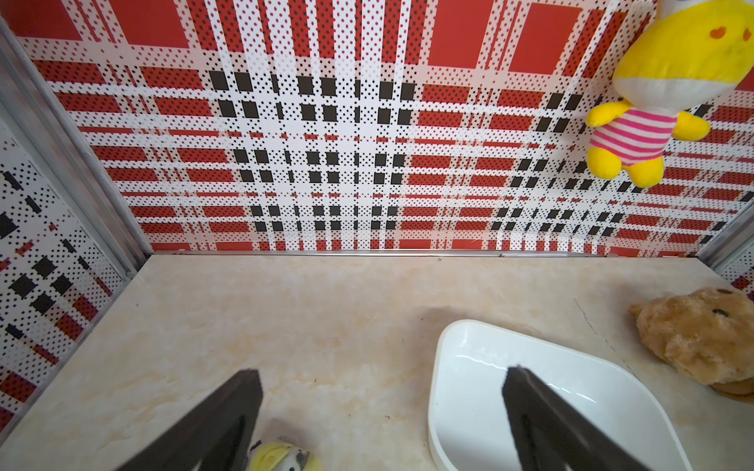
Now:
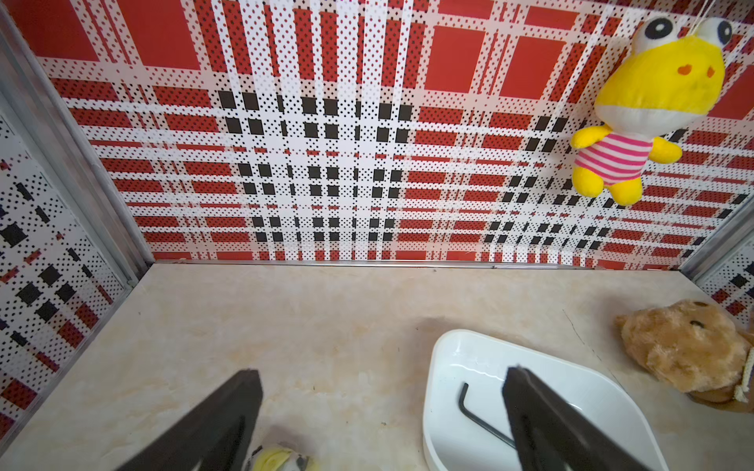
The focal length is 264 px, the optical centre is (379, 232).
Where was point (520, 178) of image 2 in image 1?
[529, 161]
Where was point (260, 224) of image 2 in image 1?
[259, 213]
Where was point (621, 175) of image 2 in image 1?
[641, 154]
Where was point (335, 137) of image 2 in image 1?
[333, 119]
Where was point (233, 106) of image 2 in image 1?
[226, 87]
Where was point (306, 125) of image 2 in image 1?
[303, 107]
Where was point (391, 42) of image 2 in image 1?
[391, 12]
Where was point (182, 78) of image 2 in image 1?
[171, 58]
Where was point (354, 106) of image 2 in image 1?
[353, 85]
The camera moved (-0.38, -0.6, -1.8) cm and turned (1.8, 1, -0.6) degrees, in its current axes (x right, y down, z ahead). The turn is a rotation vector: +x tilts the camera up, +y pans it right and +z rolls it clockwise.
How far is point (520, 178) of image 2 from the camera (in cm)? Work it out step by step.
Same point in image 1: (529, 161)
Lens distortion: small
Without the rotation = (529, 161) rotated by (-1.8, -1, 0.6) degrees = (523, 172)
Disparity in y = 172 - 178 = -6 px, too small to triangulate
Estimated depth ≈ 49.2 cm
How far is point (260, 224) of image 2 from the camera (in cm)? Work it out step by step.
Same point in image 1: (259, 213)
Lens distortion: small
Without the rotation = (259, 213) rotated by (-1.8, -1, 0.6) degrees = (254, 220)
Disparity in x = 254 - 260 = -6 px, too small to triangulate
Estimated depth ≈ 50.1 cm
